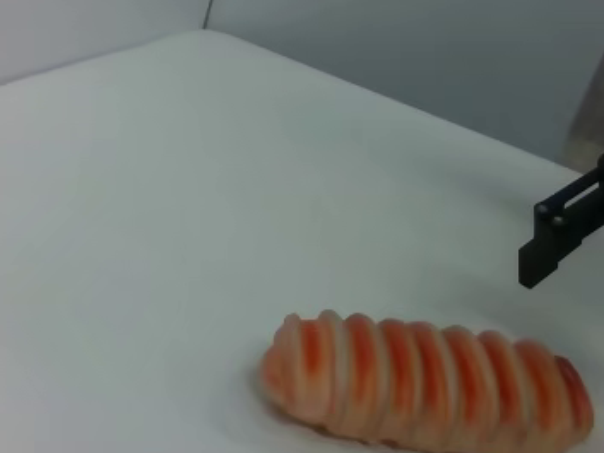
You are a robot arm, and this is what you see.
Is pixel (247, 149) more in the foreground than pixel (406, 5)? -> yes
Which is further into the scene, pixel (168, 199) or pixel (269, 76)? -> Pixel (269, 76) is further away.
Is pixel (505, 166) less than 40 centimetres out from the lens? -> no
